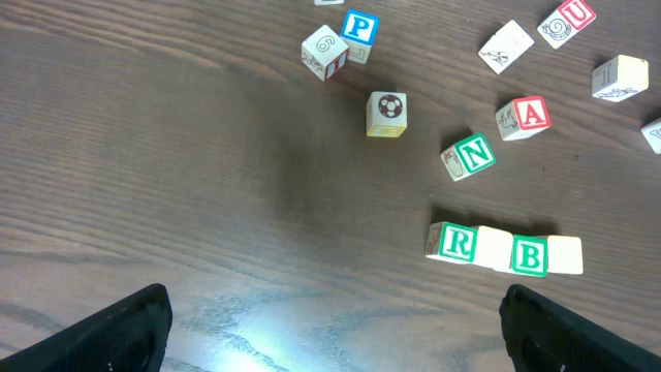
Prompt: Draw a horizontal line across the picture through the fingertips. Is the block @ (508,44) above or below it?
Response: Above

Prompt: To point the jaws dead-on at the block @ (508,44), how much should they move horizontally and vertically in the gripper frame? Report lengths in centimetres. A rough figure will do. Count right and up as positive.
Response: 16, 5

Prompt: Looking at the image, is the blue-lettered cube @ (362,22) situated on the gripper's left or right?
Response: right

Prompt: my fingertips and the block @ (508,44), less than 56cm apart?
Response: Yes

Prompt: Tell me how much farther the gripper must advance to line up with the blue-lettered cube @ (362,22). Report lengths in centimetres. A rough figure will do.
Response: 26

